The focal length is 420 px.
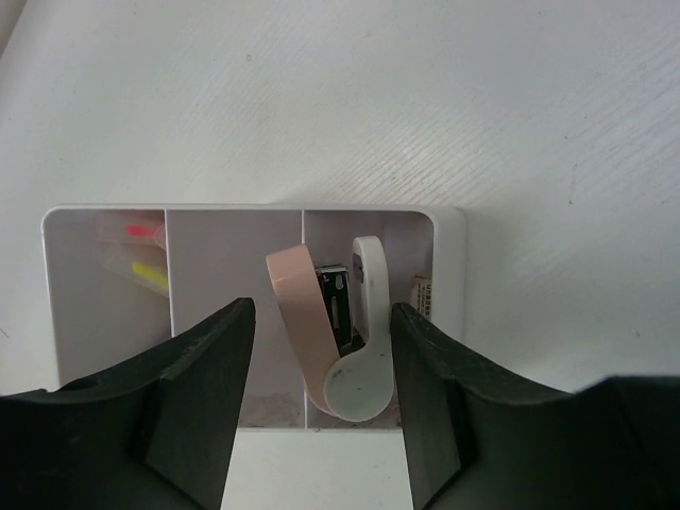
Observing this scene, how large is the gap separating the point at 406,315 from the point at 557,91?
143 millimetres

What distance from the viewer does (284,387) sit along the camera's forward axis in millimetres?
198

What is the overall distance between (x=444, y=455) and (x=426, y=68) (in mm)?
200

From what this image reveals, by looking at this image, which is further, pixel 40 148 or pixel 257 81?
pixel 40 148

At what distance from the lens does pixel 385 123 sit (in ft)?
0.763

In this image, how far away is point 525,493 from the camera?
5.2 cm

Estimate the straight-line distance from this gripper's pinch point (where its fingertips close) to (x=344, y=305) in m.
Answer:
0.009

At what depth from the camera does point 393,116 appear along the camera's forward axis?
230 mm

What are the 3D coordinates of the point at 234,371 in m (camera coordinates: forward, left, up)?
(0.124, 0.030, -0.033)

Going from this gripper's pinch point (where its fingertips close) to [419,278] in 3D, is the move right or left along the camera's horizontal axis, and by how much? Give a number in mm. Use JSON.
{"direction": "right", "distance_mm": 40}

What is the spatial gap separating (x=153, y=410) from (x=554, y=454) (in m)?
0.061

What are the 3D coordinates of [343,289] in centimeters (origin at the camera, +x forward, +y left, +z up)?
(14.8, -0.3, -1.0)

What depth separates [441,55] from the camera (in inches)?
8.43

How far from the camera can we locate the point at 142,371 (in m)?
0.083

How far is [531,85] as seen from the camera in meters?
0.197

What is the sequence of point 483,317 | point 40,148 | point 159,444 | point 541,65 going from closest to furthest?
point 159,444 → point 541,65 → point 483,317 → point 40,148

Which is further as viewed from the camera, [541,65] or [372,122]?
[372,122]

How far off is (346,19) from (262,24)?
0.059 metres

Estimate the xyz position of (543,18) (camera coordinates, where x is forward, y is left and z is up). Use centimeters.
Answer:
(19.2, -9.7, 11.3)

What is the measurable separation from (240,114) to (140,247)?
0.126 metres

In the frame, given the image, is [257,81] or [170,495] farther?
[257,81]

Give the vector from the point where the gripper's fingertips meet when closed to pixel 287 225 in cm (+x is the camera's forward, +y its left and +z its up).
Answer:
(1.7, 1.4, 3.1)

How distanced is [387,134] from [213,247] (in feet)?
0.388

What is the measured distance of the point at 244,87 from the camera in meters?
0.272

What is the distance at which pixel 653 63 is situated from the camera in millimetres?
176

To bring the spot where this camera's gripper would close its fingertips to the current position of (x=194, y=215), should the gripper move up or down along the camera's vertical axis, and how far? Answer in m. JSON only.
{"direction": "up", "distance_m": 0.036}

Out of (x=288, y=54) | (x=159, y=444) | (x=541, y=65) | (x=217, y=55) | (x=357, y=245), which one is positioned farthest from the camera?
(x=217, y=55)
